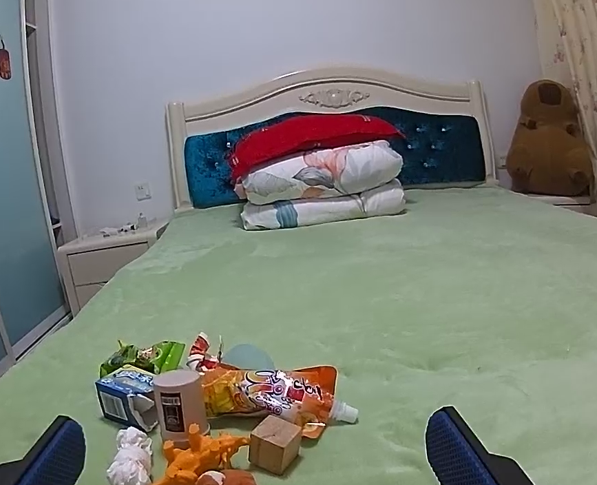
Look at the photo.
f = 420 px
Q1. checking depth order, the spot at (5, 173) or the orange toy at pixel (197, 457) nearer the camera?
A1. orange toy at pixel (197, 457)

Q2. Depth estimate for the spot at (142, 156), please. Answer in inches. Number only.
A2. 86.5

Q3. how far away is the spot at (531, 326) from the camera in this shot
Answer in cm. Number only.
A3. 56.5

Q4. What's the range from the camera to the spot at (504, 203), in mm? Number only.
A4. 1728

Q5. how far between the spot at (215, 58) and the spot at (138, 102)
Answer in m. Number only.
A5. 0.480

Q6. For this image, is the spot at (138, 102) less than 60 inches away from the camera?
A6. no

